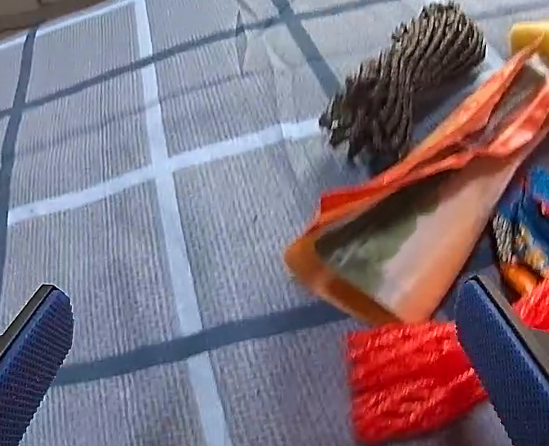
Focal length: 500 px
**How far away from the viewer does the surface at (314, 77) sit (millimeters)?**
About 286 millimeters

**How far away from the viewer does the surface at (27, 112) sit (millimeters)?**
About 319 millimeters

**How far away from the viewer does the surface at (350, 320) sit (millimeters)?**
About 199 millimeters

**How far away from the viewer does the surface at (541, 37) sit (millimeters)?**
About 217 millimeters

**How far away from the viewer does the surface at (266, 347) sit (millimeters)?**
About 196 millimeters

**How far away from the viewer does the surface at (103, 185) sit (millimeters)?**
About 265 millimeters

